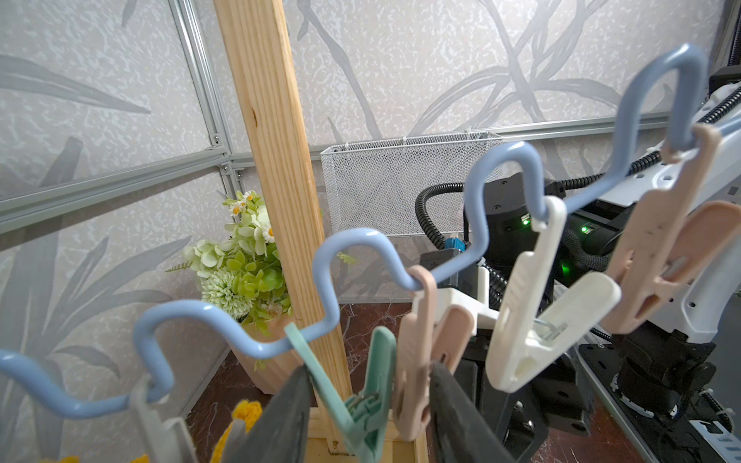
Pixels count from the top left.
end effector line-up move for the beige clip near column 423, row 346 ... 19 mm to the right, 12 mm up.
